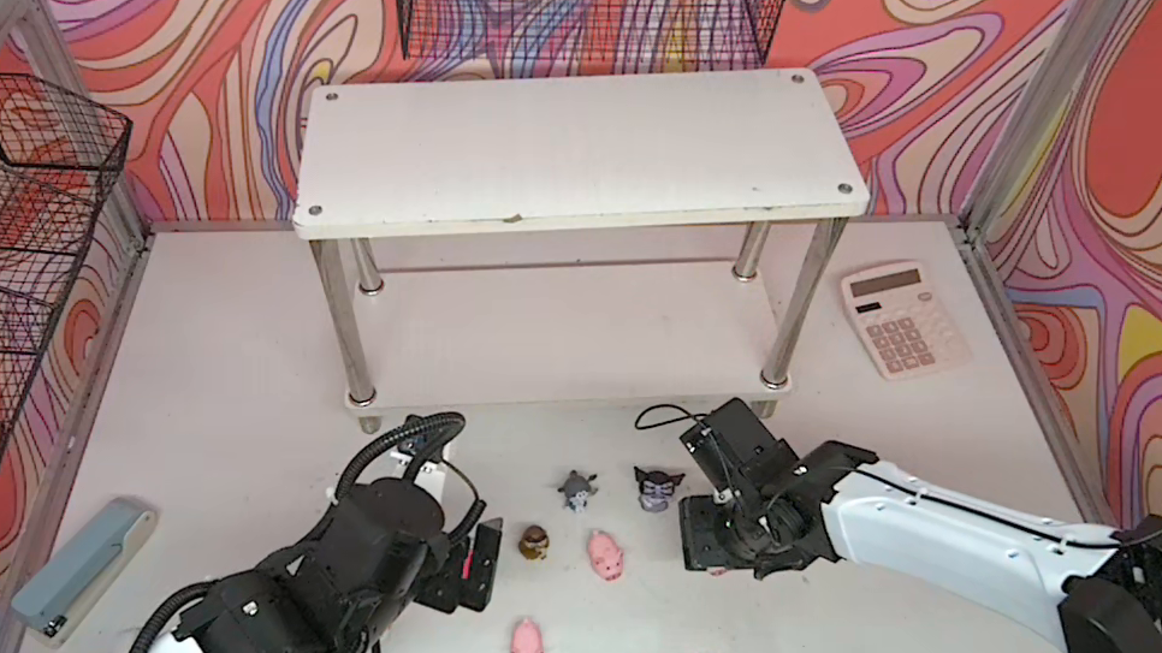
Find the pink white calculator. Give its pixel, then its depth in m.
(903, 322), 1.098 m
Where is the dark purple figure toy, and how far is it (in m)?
(654, 486), 0.920 m
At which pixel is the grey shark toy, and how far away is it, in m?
(577, 490), 0.936 m
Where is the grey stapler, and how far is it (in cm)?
(92, 561), 87.0 cm
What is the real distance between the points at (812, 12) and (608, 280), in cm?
39.7
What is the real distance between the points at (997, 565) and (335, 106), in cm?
67.1
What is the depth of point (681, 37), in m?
1.05
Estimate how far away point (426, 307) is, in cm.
109.3
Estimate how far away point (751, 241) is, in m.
1.05
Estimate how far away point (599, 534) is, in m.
0.93
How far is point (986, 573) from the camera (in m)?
0.53
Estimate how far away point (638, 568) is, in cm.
91.8
